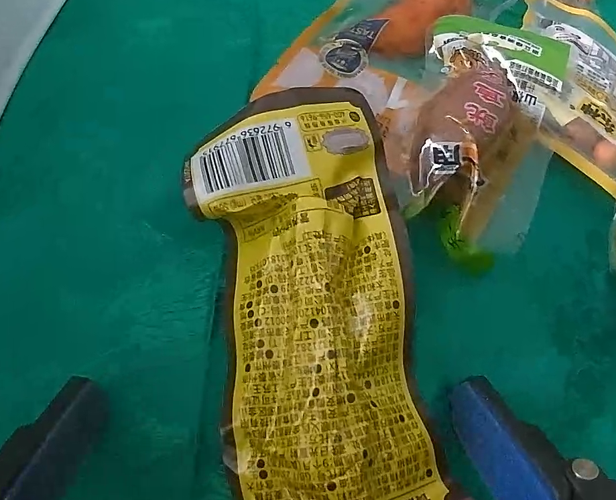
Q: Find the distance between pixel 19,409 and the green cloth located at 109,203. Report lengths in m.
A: They're about 0.077 metres apart.
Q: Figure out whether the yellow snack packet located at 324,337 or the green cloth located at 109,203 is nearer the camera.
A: The yellow snack packet.
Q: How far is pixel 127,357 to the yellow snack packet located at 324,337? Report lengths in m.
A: Just about 0.059 metres.
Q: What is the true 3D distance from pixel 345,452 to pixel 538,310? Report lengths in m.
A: 0.082 metres or so.
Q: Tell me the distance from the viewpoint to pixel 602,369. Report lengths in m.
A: I'd estimate 0.114 metres.
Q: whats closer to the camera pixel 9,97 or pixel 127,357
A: Pixel 127,357 is closer to the camera.
